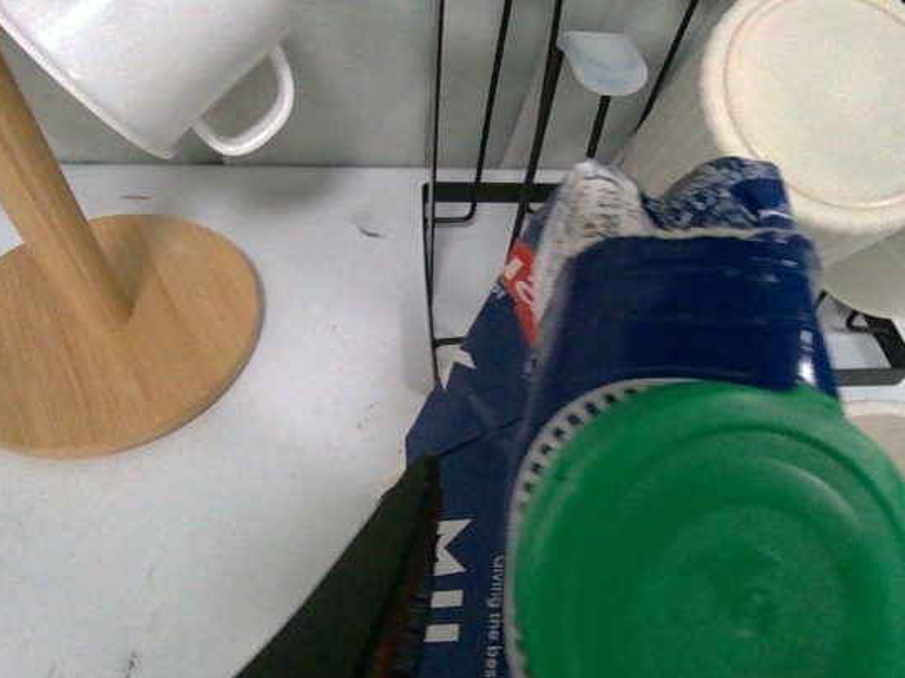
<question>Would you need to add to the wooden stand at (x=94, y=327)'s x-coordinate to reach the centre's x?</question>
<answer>yes</answer>
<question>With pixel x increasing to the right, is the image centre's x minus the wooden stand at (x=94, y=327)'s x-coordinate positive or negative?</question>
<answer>positive</answer>
